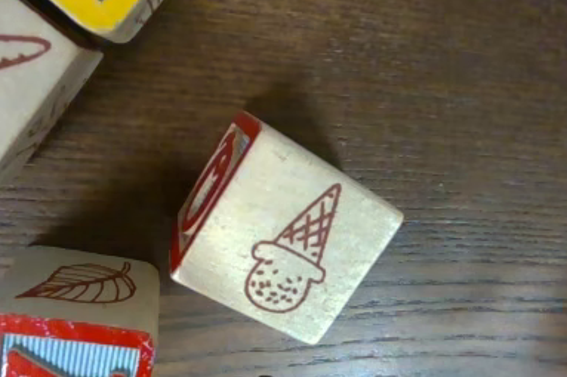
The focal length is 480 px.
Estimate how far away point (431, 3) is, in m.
0.102
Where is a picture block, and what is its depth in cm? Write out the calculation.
Pixel: (282, 232)
Endpoints: (231, 306), (323, 162)
Size in the image = √((323 − 231)² + (306 − 162)²) = 171 px
Real size ≈ 2.9 cm
Distance from the camera = focal length × real size ÷ size in the image = 480 × 2.9 ÷ 171 = 8.1 cm
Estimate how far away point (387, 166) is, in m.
0.112
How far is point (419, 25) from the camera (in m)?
0.103
